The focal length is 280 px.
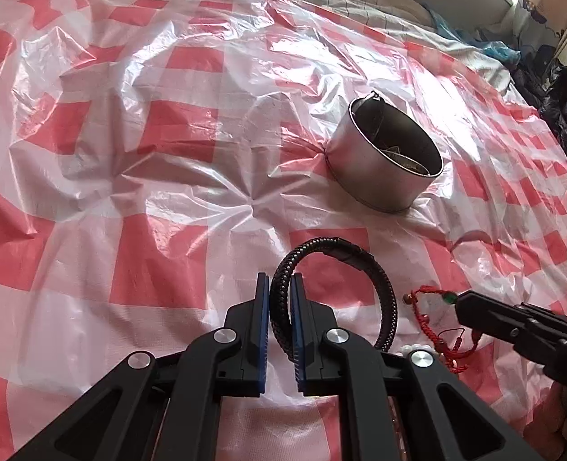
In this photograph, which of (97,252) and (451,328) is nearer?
(97,252)

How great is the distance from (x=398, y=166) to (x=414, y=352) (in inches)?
5.79

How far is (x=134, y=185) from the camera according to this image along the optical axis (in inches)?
6.37

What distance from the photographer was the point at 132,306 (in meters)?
0.126

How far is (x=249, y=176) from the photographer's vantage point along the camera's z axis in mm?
201

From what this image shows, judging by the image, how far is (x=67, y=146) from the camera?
15.4cm

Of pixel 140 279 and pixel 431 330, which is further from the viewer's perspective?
pixel 431 330

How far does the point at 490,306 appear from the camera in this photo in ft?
0.394

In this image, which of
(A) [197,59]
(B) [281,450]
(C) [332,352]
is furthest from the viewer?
(A) [197,59]

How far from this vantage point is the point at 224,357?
7.5 cm

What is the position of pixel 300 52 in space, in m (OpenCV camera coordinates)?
(0.025, -0.245, 0.329)

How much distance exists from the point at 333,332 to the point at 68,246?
0.149 m

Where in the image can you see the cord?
[422, 319]

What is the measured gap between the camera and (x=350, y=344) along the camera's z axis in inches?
2.99

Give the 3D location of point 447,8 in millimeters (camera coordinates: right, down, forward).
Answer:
(732, -939, 751)

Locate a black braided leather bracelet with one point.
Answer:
(386, 292)

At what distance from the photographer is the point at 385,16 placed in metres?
0.527

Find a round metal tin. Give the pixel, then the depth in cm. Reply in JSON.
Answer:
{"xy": [386, 162], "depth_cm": 18.6}

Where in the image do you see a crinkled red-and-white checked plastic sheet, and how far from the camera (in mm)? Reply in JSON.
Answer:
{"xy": [142, 144], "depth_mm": 172}

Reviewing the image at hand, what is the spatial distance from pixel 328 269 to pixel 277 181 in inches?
2.99

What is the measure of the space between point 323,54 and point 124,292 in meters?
0.392
